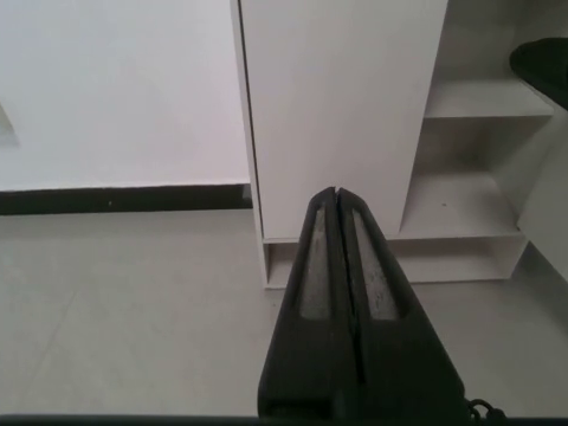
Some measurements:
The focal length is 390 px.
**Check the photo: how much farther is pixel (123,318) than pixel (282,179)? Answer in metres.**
0.109 m

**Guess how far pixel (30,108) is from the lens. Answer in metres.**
0.632 m

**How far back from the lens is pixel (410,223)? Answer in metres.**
0.555 m

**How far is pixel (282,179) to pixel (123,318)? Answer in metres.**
0.328 m

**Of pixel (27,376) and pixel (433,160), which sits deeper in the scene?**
pixel (433,160)

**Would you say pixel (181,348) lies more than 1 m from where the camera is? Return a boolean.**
false

